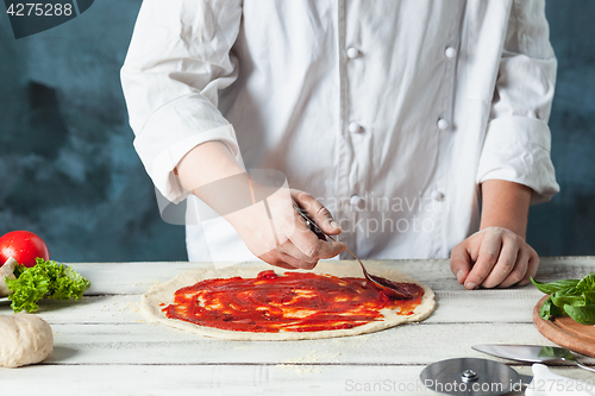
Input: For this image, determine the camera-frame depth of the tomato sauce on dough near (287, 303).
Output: 90.1 centimeters
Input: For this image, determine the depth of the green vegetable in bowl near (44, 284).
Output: 87.9 centimeters
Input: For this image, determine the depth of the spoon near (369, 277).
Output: 93.7 centimeters
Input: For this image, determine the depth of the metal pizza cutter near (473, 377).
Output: 72.2 centimeters
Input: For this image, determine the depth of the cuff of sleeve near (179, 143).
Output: 93.6 centimeters
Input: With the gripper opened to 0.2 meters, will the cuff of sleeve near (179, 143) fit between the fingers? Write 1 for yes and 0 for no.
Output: 1
